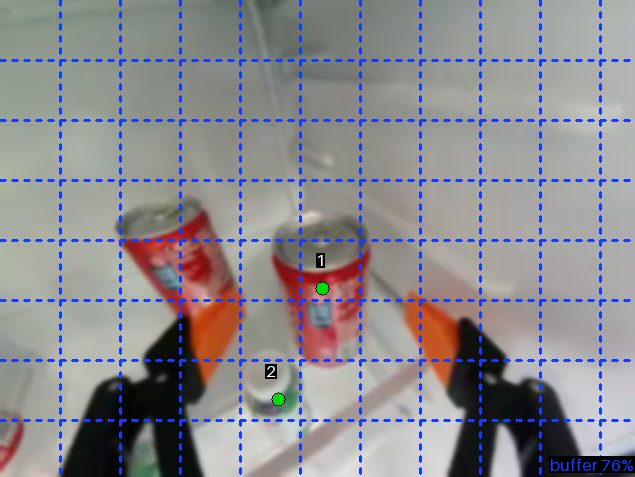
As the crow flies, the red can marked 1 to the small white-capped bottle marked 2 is 0.149 m.
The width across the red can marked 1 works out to 0.048 m.
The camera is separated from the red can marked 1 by 0.120 m.
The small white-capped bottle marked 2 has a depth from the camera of 0.208 m.
